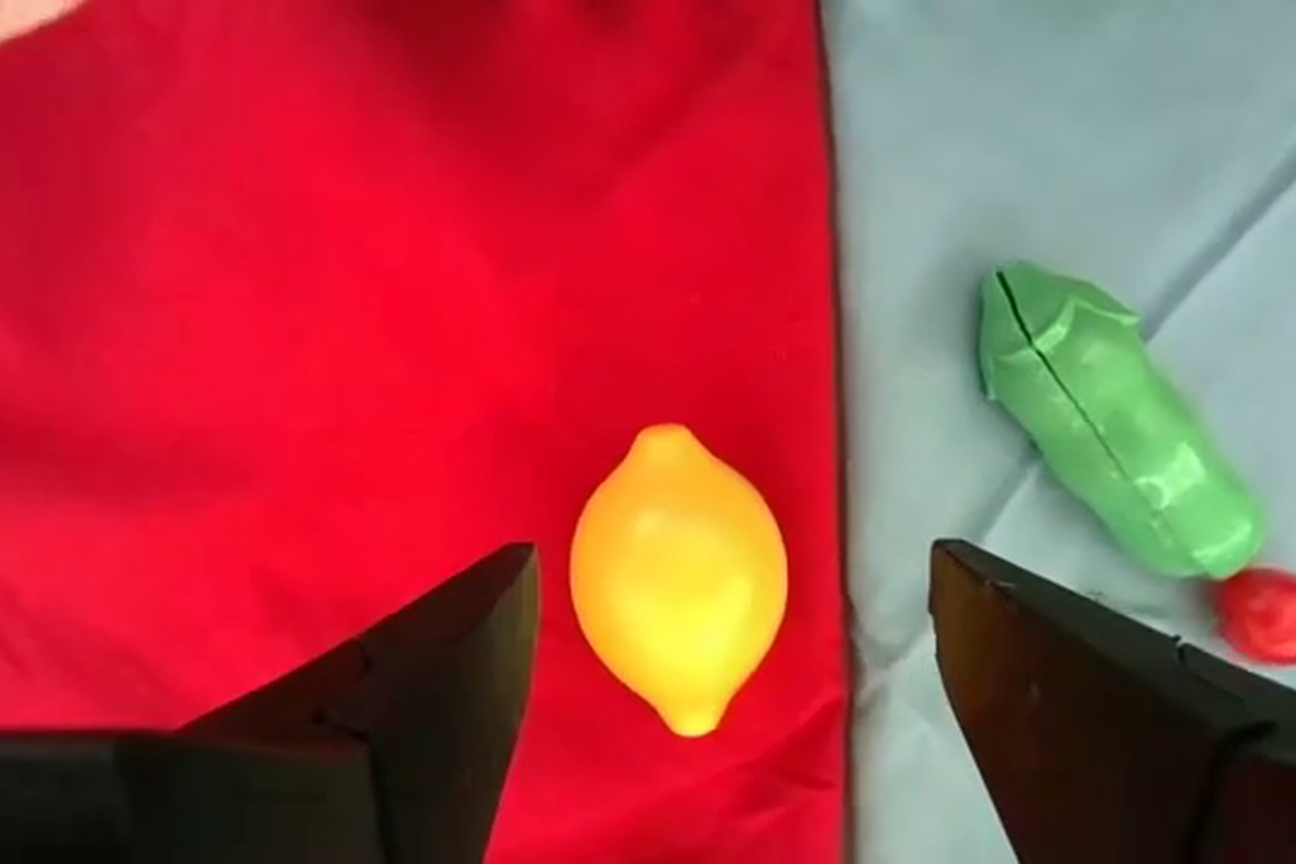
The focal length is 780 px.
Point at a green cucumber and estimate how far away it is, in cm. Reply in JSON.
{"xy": [1114, 421], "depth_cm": 16.8}
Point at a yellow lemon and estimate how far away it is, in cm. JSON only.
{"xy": [678, 577], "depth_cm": 14.2}
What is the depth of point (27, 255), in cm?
15.1
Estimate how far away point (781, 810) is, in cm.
17.3
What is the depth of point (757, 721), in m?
0.173
